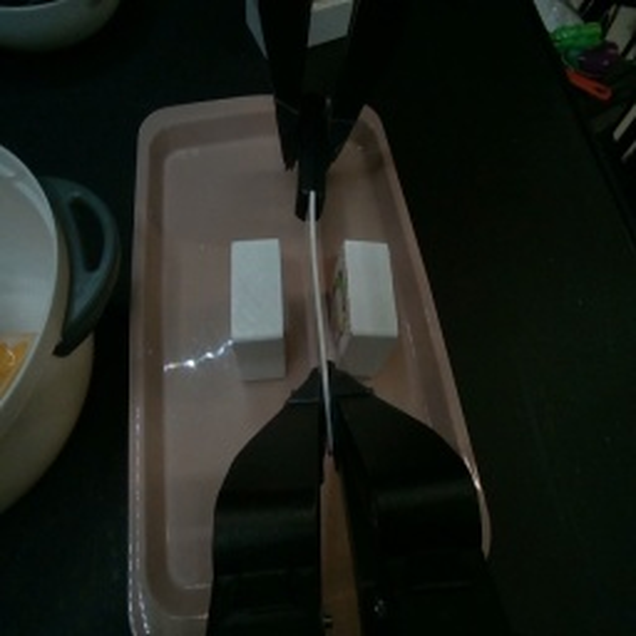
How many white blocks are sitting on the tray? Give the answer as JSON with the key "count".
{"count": 2}
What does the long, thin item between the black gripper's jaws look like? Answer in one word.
Strip
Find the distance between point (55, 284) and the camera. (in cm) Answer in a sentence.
It's 16.0 centimetres away.
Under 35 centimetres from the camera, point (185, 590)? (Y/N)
Y
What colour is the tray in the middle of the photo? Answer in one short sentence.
The tray is pink.
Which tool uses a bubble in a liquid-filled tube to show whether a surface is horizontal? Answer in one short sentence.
A spirit level uses a bubble to show whether a surface is horizontal.
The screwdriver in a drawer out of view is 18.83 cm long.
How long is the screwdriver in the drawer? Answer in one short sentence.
The screwdriver is 18.83 cm long.
